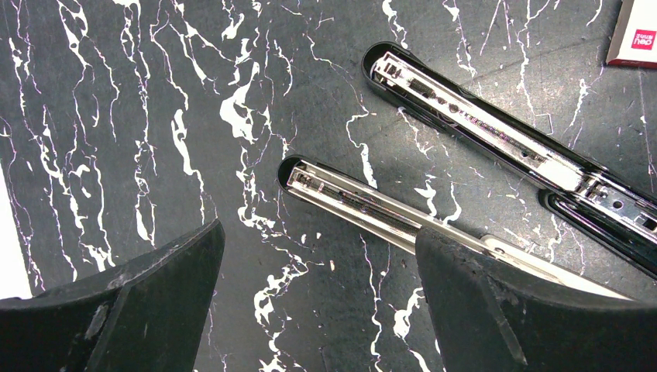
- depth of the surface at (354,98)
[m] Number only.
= 0.23
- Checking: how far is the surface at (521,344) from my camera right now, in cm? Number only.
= 7
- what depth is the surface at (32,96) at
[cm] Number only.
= 30
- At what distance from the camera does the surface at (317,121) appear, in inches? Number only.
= 9
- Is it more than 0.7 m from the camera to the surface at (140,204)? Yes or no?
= No
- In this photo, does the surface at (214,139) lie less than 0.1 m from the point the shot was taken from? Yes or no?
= No
